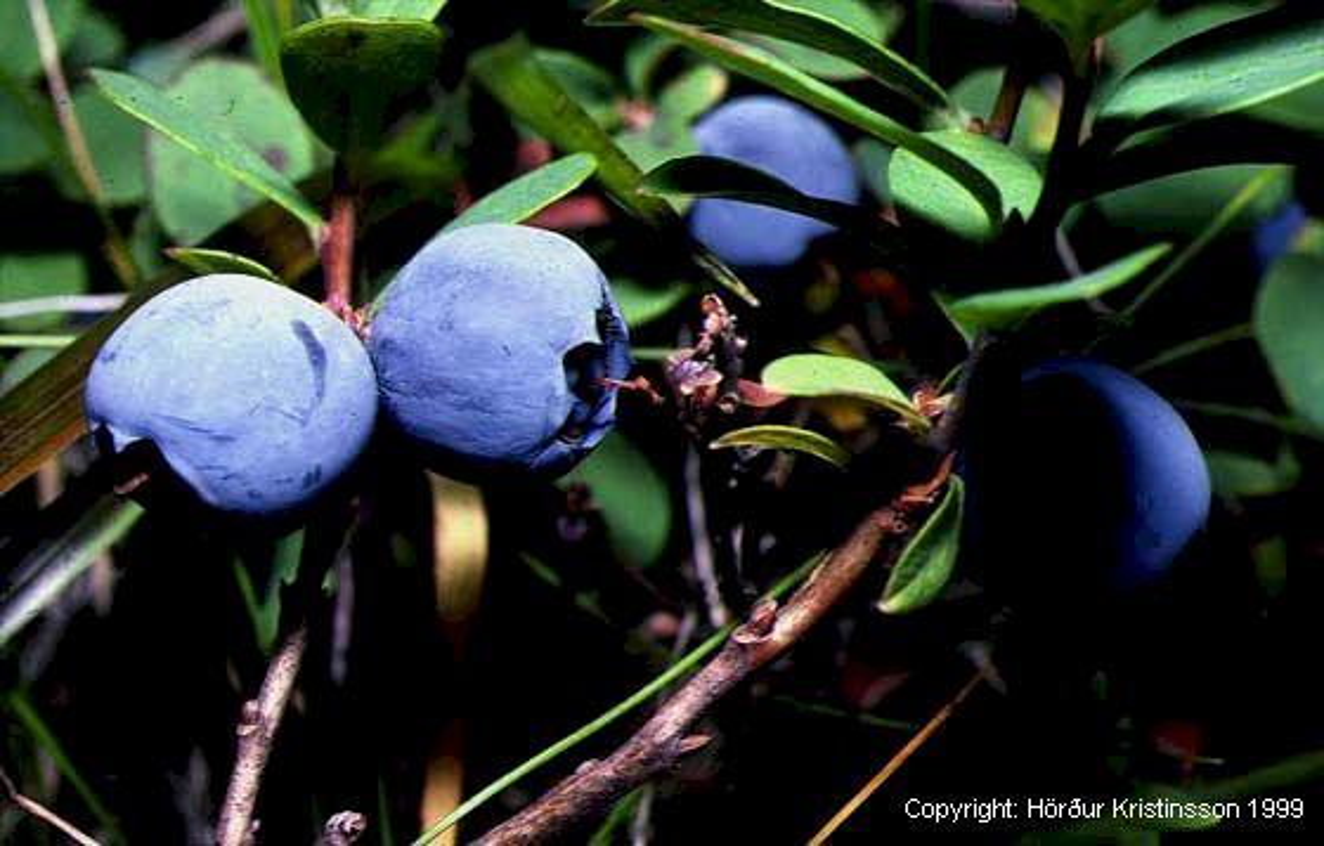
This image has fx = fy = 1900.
camera-to-blueberry at x=237, y=391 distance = 6 centimetres
camera-to-point at x=303, y=459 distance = 6 centimetres
camera-to-oval green leaf at x=204, y=140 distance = 7 centimetres
